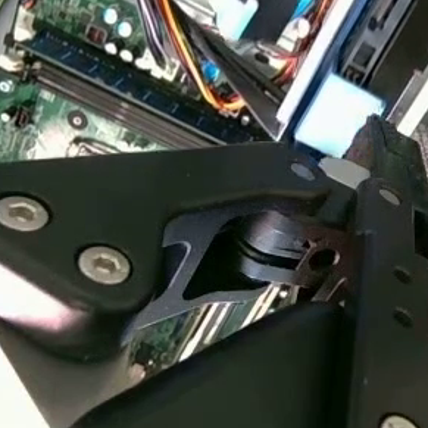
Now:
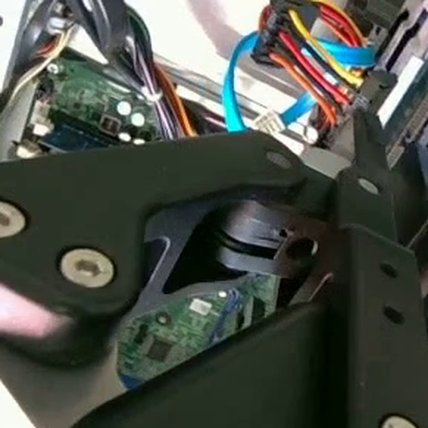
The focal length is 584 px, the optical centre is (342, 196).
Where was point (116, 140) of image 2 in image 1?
[102, 53]
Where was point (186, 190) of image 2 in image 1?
on the gripper
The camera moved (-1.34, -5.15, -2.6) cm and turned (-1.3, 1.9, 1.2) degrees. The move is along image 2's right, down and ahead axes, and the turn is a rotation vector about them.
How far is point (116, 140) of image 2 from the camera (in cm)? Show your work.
Match in image 1: (102, 53)
Lens distortion: small
With the camera's turn undone = (102, 53) rotated by (1.3, -1.9, -1.2) degrees = (74, 42)
Disparity in y = 42 - 140 = -98 px
Pixels from centre = 42 - 196 = -154 px
Depth = (focal length * move down - pixels from centre * move ahead) / disparity = (584 * (-5.15) - (-154) * (-2.6)) / (-98) = (-3007.6 - 400.4) / (-98) = -3408 / (-98) = 34.8 cm
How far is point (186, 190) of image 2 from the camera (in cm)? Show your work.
Match in image 1: it moves with the camera, so can't triangulate
Depth: about 9.1 cm
